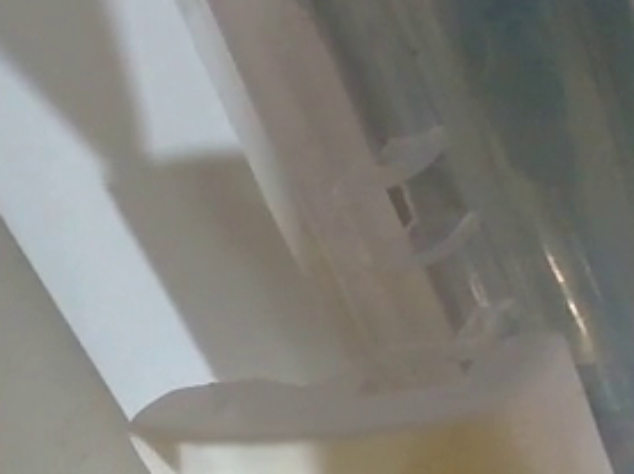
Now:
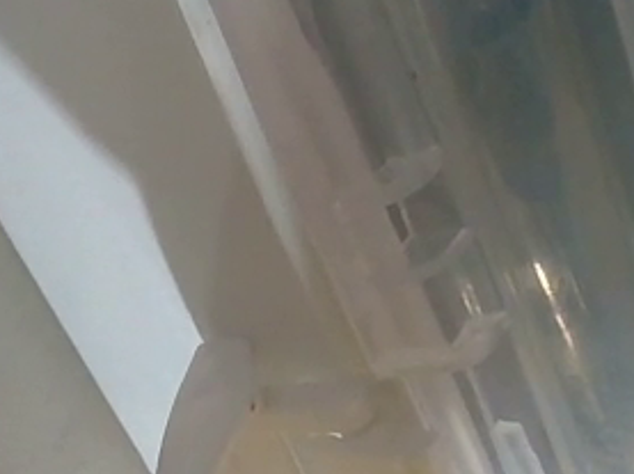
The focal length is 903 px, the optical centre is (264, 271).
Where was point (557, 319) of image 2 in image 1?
[569, 306]
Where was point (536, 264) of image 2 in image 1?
[546, 249]
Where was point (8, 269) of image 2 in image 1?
[7, 258]
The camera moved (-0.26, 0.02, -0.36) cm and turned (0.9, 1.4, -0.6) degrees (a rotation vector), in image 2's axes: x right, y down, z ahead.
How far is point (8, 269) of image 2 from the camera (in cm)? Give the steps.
Match in image 1: (7, 258)
Lens distortion: small
Without the rotation = (7, 258) rotated by (-0.9, -1.4, 0.6) degrees = (-17, 269)
Disparity in x = -17 - 8 = -25 px
Pixels from centre = -17 - 264 = -281 px
Depth = (focal length * move right - pixels from centre * move ahead) / disparity = (903 * (-0.26) - (-281) * (-0.36)) / (-25) = (-234.78 - 101.16) / (-25) = -335.94 / (-25) = 13.4 cm
